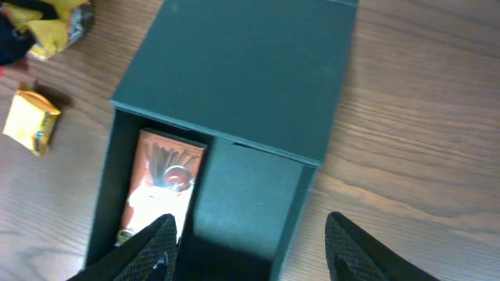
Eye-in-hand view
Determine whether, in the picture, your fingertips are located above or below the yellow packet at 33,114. below
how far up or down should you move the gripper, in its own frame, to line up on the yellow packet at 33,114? down by 2.9 centimetres
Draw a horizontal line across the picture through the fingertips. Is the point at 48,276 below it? yes
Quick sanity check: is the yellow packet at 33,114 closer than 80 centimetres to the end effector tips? yes
